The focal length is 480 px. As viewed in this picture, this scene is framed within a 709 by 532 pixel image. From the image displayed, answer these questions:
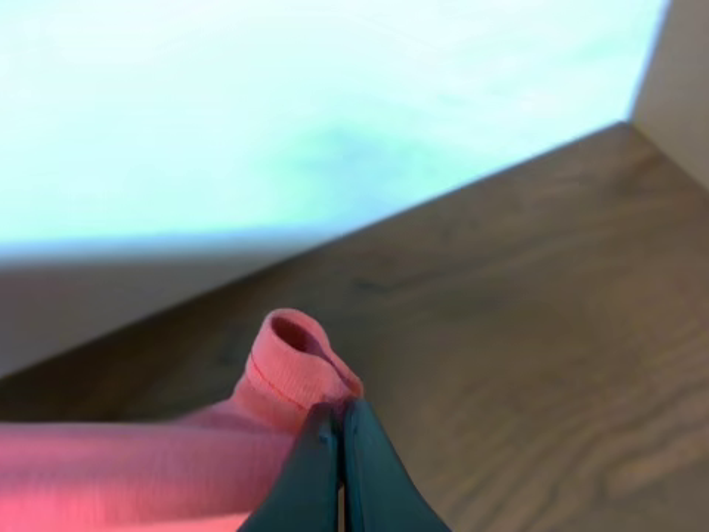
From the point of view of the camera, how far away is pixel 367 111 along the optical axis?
46.1 cm

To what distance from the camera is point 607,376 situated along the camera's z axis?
0.44 m

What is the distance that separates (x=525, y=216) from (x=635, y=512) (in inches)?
12.02

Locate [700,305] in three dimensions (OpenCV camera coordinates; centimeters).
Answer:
(32.7, 3.7, 46.0)

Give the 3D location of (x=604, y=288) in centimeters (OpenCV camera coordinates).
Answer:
(25.1, 2.3, 48.7)

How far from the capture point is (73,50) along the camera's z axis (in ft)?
1.07

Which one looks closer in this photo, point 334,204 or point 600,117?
point 334,204

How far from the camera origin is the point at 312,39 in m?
0.39

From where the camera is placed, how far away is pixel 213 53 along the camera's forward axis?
36.6 cm

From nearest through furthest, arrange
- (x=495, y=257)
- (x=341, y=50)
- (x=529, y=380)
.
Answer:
1. (x=341, y=50)
2. (x=529, y=380)
3. (x=495, y=257)

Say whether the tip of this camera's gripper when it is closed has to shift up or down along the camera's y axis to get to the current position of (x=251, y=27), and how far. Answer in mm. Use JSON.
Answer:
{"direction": "up", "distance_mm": 217}

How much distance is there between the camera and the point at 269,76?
0.40 m

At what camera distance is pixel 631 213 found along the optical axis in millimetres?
530

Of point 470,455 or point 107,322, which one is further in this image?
point 107,322

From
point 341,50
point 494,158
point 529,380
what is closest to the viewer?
point 341,50

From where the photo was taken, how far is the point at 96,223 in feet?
1.44

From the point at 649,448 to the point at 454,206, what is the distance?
0.31 metres

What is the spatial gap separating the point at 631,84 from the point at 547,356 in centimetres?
34.5

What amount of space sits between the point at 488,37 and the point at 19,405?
0.64 meters

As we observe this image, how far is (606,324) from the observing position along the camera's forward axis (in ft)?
1.53

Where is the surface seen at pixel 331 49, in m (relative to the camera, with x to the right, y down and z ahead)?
(-0.019, -0.182, 0.400)

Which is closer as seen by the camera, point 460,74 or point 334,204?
point 460,74

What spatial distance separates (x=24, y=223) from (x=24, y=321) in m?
0.14

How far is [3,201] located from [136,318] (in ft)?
0.68

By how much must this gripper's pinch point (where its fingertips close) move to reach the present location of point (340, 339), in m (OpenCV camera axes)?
(-0.012, 0.043, 0.416)

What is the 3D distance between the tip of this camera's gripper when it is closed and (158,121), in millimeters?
369

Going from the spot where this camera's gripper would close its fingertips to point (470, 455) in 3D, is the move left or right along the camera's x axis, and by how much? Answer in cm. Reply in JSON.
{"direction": "right", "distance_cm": 10.5}
